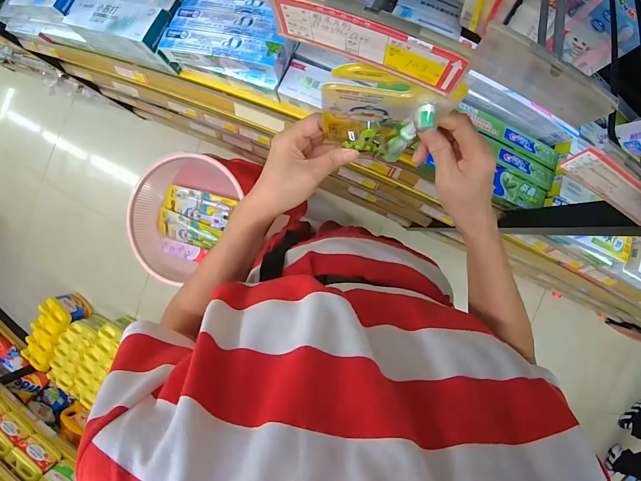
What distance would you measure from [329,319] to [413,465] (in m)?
0.120

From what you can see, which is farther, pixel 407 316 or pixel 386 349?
pixel 407 316

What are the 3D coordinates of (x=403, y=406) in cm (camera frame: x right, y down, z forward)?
(5.1, 10.3, 20.0)

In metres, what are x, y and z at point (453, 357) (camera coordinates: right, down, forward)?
(0.102, 0.091, 0.251)

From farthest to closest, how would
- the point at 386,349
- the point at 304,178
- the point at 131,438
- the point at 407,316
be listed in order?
the point at 304,178 > the point at 407,316 > the point at 386,349 > the point at 131,438

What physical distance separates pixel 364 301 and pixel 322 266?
0.105 m

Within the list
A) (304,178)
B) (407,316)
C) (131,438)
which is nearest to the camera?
(131,438)

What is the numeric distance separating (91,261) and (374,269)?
190.2 centimetres

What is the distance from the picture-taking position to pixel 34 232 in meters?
1.574

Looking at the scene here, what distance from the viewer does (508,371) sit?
0.246 meters

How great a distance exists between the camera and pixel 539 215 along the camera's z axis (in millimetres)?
481

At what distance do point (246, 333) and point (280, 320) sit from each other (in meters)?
0.027

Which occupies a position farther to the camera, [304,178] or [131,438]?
[304,178]

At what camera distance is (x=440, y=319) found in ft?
0.987

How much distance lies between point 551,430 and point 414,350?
0.125 m

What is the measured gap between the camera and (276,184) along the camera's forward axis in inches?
13.74

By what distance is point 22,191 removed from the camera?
146.3 cm

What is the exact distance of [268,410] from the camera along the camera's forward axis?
0.188 meters

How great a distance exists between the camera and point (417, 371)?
23.6 centimetres

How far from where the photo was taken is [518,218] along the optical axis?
513 millimetres

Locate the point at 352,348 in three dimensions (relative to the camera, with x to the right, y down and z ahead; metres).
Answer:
(0.022, 0.073, 0.233)

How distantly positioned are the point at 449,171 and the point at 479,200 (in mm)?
38

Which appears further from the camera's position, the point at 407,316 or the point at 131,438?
the point at 407,316
